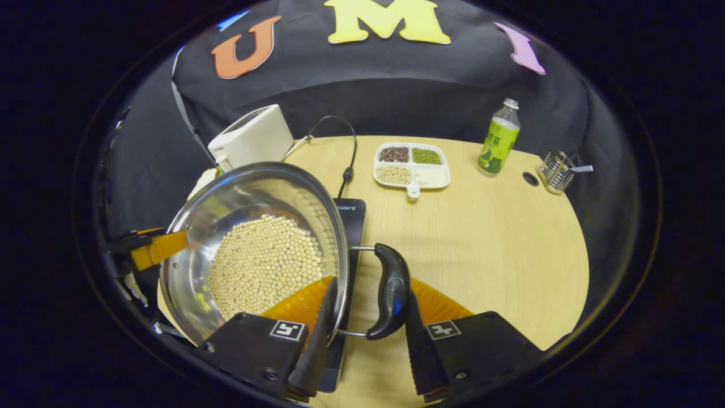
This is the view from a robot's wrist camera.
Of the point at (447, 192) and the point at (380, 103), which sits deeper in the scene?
The point at (380, 103).
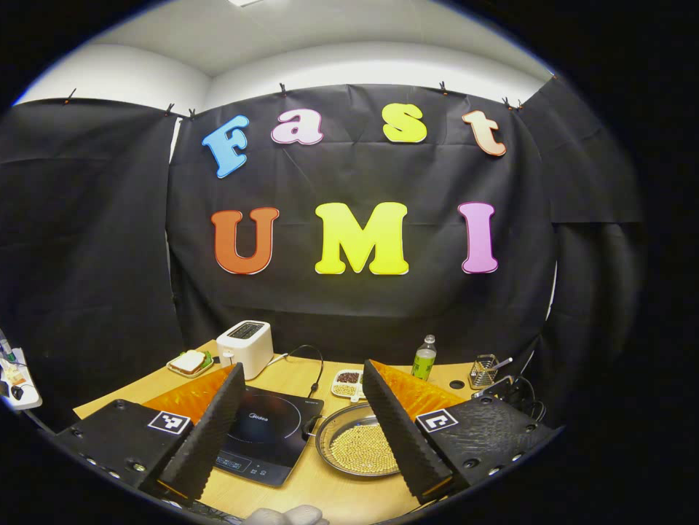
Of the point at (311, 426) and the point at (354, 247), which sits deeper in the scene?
The point at (354, 247).
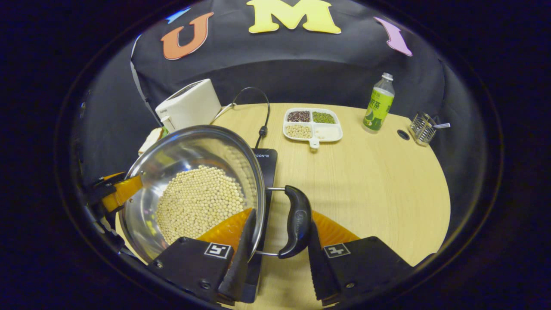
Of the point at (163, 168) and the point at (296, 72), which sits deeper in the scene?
The point at (296, 72).
